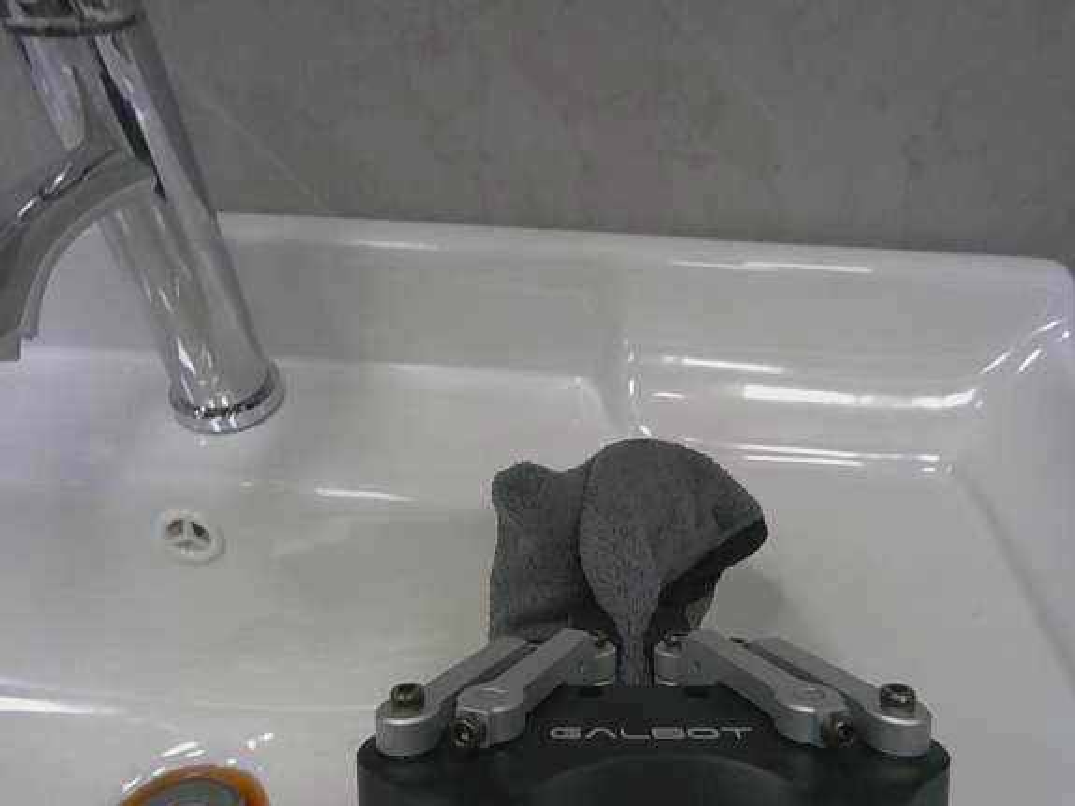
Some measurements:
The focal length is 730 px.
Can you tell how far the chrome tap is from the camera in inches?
about 9.9 in
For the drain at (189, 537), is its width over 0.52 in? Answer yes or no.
yes
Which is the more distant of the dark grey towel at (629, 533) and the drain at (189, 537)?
the drain
